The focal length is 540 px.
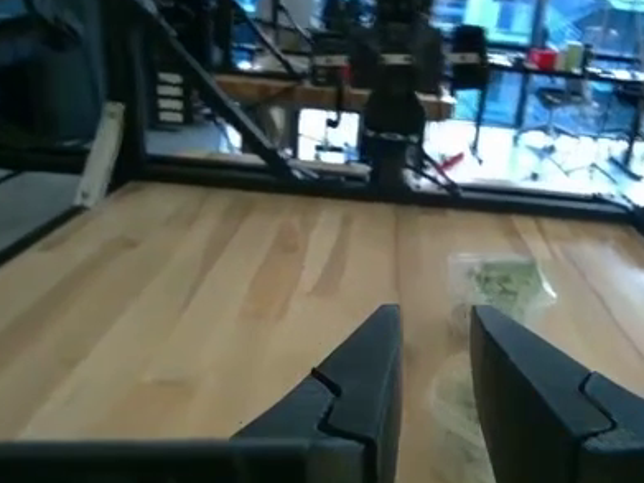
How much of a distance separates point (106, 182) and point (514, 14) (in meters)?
3.822

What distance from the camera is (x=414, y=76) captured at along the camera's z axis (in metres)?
0.549

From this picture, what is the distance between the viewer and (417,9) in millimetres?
548

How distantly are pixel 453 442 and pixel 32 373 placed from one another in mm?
293

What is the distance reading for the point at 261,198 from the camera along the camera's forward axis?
756 mm

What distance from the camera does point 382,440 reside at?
0.204 ft

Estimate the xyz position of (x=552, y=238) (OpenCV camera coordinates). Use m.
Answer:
(0.303, -0.005, 0.672)

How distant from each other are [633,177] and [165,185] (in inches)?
149.61

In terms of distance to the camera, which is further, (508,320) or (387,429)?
(508,320)

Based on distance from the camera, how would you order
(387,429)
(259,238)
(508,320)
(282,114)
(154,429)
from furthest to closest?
(282,114) → (259,238) → (154,429) → (508,320) → (387,429)

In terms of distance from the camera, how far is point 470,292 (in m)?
0.434

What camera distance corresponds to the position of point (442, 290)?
531 millimetres

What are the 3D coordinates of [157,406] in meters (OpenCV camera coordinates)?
(-0.107, 0.109, 0.371)

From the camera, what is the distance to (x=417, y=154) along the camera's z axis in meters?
0.751

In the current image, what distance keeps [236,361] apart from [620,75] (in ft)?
13.921

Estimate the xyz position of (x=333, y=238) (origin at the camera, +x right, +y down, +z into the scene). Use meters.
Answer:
(0.016, -0.004, 0.639)

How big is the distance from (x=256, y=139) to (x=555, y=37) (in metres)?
3.763

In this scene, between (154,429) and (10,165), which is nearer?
(154,429)

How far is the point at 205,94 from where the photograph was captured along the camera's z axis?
770 millimetres

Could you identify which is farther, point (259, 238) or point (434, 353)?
point (259, 238)

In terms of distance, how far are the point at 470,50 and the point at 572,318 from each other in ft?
0.970

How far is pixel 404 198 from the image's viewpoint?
0.762 metres

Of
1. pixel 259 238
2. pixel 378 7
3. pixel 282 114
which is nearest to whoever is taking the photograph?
pixel 378 7
